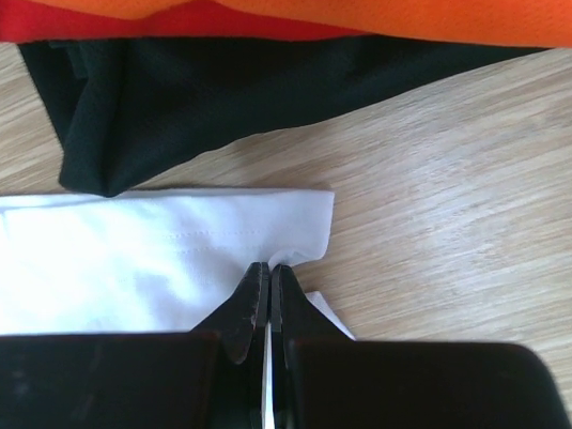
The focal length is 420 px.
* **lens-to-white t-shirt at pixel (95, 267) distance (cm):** 16
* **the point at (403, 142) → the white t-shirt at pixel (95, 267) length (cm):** 12
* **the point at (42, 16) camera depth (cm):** 10
